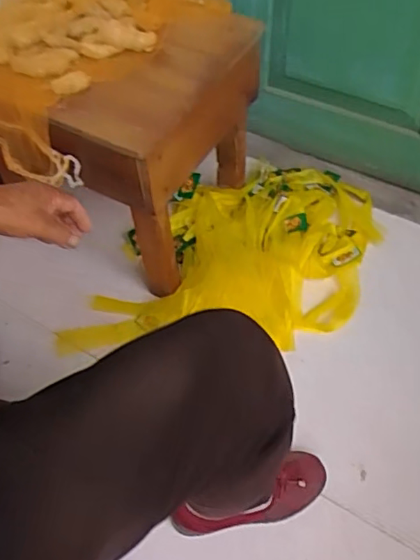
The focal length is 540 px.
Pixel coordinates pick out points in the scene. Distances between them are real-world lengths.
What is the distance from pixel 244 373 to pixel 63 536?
0.586ft

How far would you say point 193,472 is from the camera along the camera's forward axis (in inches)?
16.12

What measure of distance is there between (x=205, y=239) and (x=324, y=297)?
0.836 feet

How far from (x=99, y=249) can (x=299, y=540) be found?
662 mm

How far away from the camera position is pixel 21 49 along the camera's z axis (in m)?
0.81

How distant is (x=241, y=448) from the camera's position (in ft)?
1.36

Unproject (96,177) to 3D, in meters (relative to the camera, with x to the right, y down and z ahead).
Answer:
(-0.167, -0.151, 0.800)

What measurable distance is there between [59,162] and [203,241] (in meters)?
0.36

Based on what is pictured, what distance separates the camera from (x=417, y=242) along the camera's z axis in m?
1.12

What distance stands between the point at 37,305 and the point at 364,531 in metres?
0.69

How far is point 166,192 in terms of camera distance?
794mm

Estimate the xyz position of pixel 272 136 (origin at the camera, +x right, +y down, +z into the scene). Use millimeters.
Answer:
(153, -348, 1320)

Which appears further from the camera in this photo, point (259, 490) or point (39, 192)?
point (39, 192)

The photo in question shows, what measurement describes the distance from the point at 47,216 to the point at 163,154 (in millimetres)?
240

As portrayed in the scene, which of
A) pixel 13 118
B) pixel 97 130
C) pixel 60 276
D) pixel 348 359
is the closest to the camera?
pixel 97 130

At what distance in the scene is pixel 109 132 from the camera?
2.320 feet

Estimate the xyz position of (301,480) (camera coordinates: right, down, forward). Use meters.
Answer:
(0.133, 0.293, 0.779)

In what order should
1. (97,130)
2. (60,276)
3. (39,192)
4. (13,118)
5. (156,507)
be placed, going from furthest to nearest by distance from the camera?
(60,276), (13,118), (97,130), (39,192), (156,507)

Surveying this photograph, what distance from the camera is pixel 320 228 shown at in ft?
3.48

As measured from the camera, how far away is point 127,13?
88.9cm

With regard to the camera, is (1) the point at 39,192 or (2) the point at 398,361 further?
(2) the point at 398,361

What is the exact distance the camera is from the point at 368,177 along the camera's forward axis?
126.1 cm

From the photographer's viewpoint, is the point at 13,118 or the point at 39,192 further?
the point at 13,118
